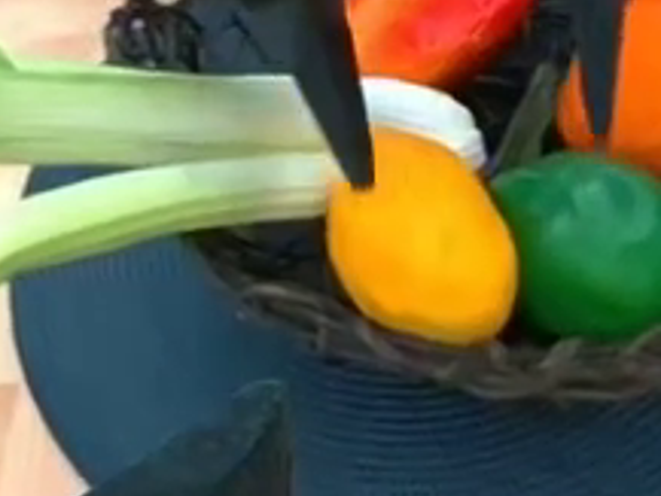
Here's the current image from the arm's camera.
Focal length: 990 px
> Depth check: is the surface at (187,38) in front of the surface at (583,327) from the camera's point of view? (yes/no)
no
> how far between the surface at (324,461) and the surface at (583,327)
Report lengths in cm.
11.3 centimetres
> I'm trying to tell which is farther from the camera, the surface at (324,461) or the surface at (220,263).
the surface at (324,461)
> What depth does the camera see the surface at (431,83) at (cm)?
41.3 centimetres
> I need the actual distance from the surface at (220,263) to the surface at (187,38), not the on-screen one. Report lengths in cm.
13.4 centimetres
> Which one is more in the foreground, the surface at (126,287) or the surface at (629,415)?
the surface at (629,415)
